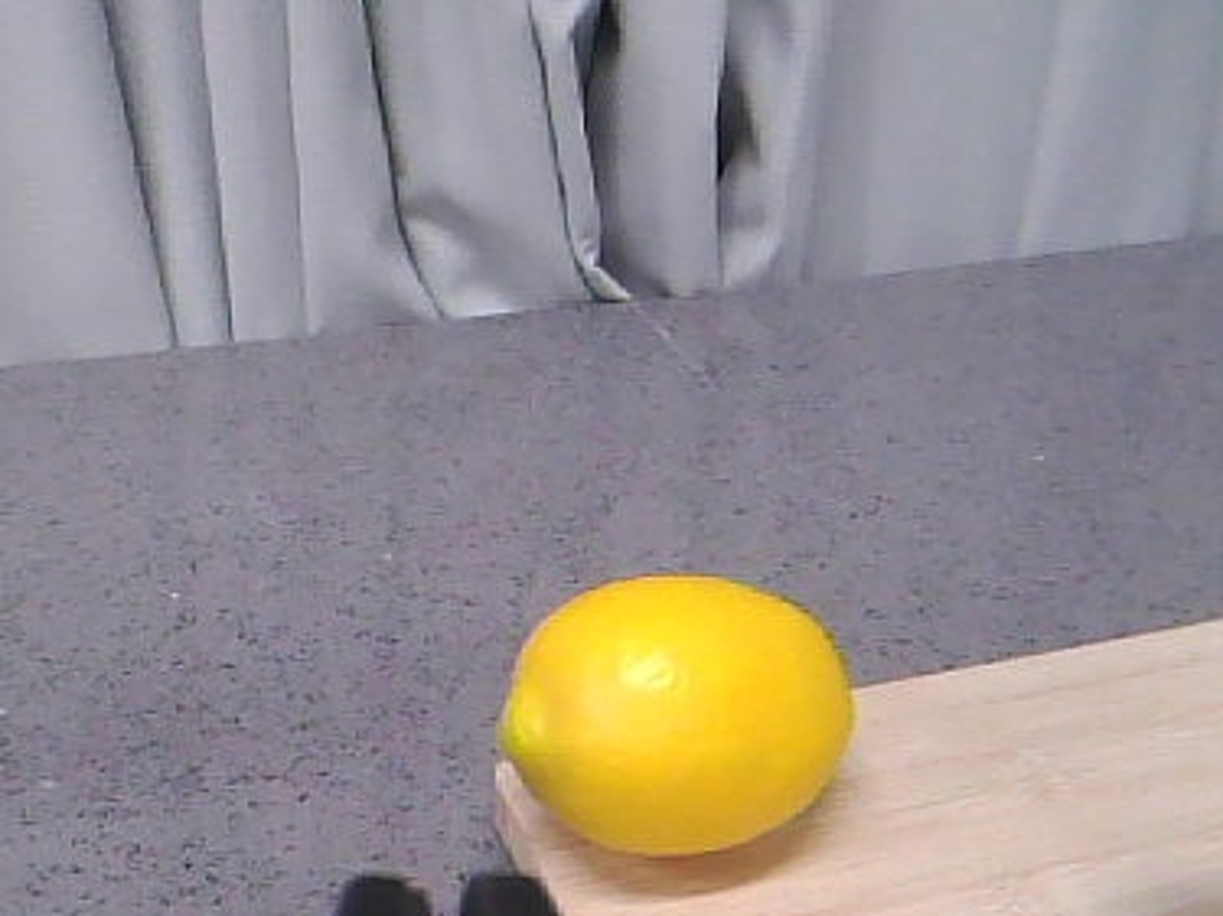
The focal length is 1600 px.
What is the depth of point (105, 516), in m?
0.57
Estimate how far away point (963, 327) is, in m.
0.70
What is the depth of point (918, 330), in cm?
69.6
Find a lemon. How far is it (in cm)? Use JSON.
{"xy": [679, 715], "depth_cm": 34.3}
